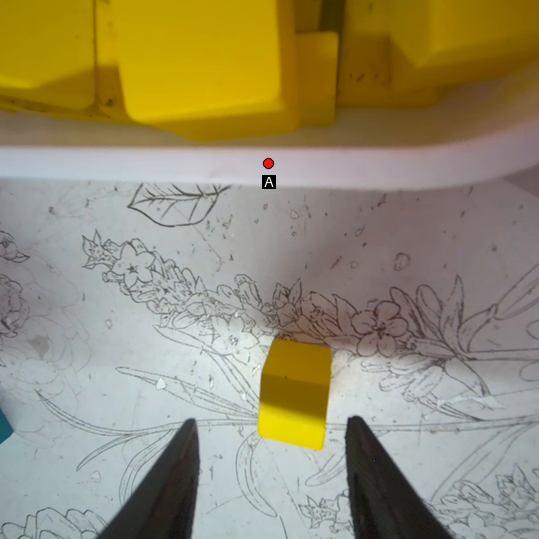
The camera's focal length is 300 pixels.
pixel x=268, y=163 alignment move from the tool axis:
1 millimetre left, 79 millimetres up
